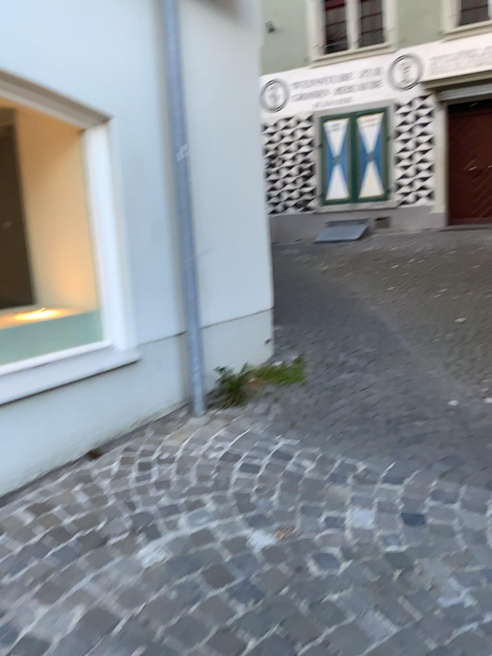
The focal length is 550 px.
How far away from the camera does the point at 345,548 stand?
192cm

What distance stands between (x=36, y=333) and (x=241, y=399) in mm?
1242

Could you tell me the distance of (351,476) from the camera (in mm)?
2391

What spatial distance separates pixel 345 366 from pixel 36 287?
6.61ft

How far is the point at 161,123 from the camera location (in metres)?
2.76

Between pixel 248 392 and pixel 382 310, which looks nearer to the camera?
pixel 248 392

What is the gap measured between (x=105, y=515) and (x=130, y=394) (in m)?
0.78

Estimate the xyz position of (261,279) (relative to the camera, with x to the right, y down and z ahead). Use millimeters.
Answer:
(107, -269, 3539)

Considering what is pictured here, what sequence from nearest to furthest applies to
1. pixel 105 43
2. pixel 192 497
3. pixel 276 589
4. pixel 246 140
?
pixel 276 589 → pixel 192 497 → pixel 105 43 → pixel 246 140

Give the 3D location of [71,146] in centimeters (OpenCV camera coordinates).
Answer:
(-88, -89, 276)

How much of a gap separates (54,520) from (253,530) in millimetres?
775

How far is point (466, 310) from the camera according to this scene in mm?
4633

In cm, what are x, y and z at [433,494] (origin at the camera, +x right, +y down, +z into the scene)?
(76, 70, 220)

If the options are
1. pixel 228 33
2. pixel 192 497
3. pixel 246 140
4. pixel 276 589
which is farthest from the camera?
pixel 246 140

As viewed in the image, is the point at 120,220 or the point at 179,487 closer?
the point at 179,487

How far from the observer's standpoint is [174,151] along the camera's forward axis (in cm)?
290

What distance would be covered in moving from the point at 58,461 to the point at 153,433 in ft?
1.77

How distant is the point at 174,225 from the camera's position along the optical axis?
9.68ft

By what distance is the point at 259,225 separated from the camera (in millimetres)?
3527

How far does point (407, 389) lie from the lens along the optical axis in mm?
3314

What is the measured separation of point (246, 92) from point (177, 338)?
5.28ft

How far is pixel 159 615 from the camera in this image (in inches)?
64.7

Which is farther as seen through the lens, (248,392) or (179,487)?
(248,392)
